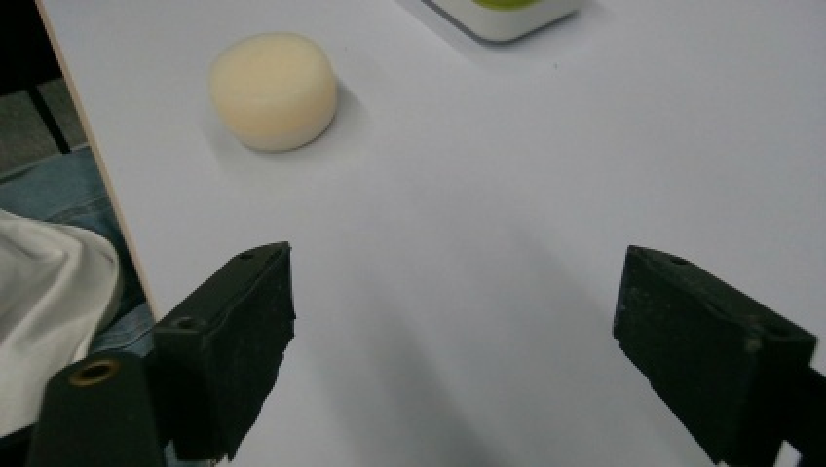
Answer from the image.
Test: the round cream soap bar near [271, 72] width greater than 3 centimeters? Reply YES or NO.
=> YES
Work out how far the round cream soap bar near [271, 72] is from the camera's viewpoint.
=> Somewhere near 21.1 centimeters.
